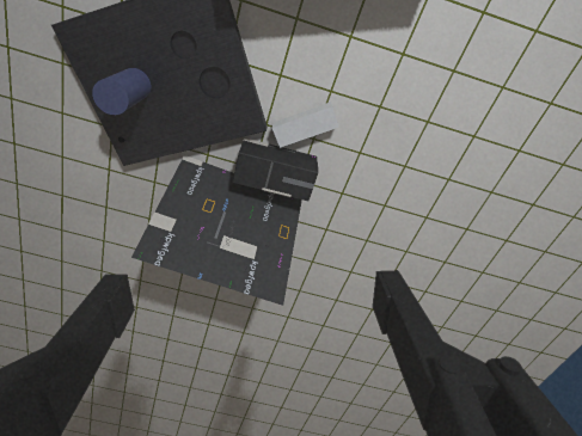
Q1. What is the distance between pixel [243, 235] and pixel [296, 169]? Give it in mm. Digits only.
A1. 71

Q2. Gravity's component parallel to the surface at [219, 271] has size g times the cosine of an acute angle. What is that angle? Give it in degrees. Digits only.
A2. 21

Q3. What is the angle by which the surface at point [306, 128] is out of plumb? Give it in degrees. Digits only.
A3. 90

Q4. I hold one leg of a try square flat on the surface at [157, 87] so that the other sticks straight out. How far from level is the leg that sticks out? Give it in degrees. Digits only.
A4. 88

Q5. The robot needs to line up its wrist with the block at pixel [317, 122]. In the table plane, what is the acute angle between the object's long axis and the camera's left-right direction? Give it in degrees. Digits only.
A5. 20

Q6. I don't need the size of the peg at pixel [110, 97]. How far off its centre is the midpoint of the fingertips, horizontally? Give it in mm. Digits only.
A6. 120

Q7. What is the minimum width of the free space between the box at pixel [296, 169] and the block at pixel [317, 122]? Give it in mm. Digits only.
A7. 5

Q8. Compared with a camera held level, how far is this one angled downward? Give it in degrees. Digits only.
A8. 57

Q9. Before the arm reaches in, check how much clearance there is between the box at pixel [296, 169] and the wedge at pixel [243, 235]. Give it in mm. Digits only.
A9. 9

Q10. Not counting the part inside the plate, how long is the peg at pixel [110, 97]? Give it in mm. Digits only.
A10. 43

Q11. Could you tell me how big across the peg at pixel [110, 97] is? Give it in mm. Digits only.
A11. 25

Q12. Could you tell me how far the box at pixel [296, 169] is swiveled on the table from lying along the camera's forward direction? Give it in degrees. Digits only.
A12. 77

